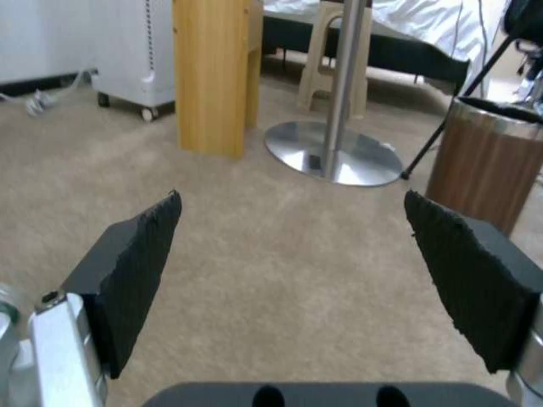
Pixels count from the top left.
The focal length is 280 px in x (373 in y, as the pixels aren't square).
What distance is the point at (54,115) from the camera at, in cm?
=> 106 cm
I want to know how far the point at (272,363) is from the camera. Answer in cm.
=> 40 cm
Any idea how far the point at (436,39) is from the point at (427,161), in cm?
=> 88 cm
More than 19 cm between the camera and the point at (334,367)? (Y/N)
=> Y
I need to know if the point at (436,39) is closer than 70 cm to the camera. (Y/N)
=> N
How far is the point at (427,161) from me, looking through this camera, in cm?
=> 110 cm
